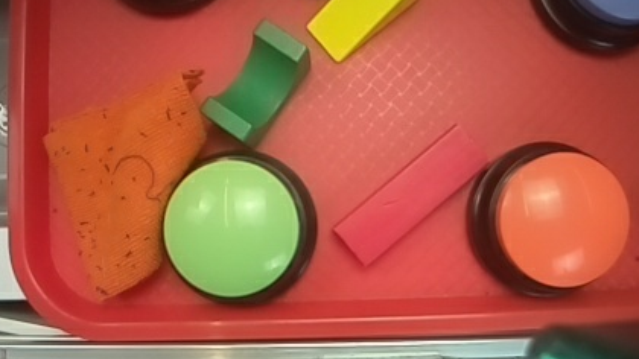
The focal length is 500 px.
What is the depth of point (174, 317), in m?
0.28
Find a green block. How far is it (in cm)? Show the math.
Location: (262, 82)
Edge pixels: (226, 131), (291, 36)
Size in pixels = √((291 - 226)² + (131 - 36)²) = 115 px
True size ≈ 6.2 cm
Depth = focal length × true size / size in pixels = 500 × 6.2 / 115 = 27.0 cm
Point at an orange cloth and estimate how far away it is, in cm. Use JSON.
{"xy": [123, 181], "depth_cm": 26.2}
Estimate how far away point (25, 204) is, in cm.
27.2
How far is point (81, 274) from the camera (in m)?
0.28
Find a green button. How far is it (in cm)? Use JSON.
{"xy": [233, 228], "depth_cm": 25.7}
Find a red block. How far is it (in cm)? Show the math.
Location: (411, 196)
Edge pixels: (349, 248), (475, 141)
Size in pixels = √((475 - 349)² + (248 - 141)²) = 165 px
True size ≈ 9.2 cm
Depth = focal length × true size / size in pixels = 500 × 9.2 / 165 = 27.9 cm
